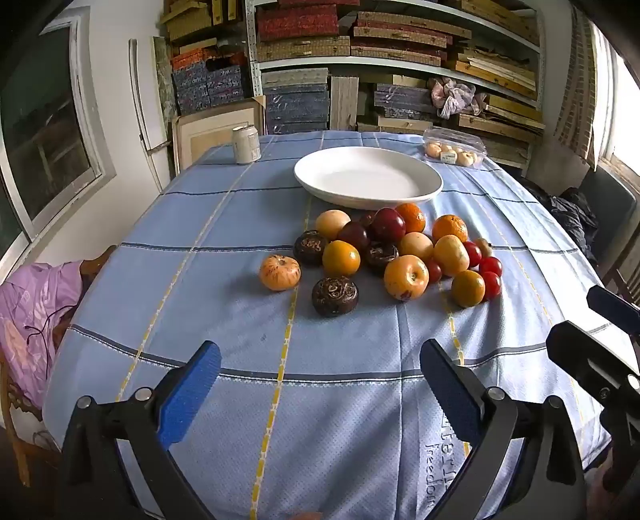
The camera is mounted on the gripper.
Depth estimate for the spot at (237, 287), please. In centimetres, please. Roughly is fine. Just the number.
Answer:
26
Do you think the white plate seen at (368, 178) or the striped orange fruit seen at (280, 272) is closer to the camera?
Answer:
striped orange fruit
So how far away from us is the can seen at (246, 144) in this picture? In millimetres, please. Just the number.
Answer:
489
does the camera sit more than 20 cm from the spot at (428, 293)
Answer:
yes
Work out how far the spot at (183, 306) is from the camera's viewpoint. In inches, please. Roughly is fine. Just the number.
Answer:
9
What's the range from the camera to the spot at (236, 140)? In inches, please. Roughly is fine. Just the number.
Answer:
19
